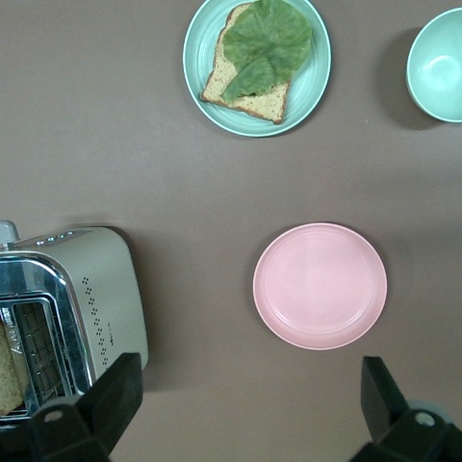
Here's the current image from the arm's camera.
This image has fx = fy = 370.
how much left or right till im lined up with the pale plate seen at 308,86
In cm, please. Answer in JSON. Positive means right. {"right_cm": 5.4}
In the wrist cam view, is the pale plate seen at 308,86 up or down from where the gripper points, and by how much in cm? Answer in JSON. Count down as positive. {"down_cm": -23.6}
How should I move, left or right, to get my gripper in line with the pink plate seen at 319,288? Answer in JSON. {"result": "right"}
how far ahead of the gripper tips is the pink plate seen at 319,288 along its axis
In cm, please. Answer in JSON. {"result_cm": 41.0}
